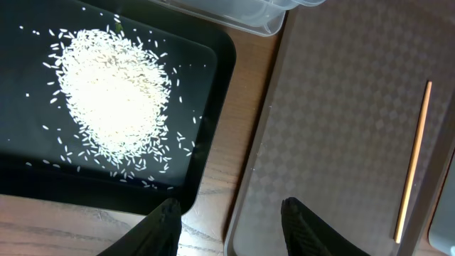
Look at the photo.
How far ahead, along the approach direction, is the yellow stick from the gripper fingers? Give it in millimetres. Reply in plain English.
Ignoring sideways offset, the yellow stick is ahead of the fingertips along the gripper's axis by 228 millimetres.
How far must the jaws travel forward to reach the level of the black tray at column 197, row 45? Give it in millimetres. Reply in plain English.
Counting only the direction the gripper points, the black tray is ahead of the jaw tips by 185 millimetres.
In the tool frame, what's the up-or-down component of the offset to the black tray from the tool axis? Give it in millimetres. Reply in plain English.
In the wrist camera image, the vertical offset of the black tray from the gripper's pointing line is 43 millimetres up.
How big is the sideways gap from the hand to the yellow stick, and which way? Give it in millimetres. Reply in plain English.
The lateral move that lines the hand up with the yellow stick is 277 millimetres to the right.
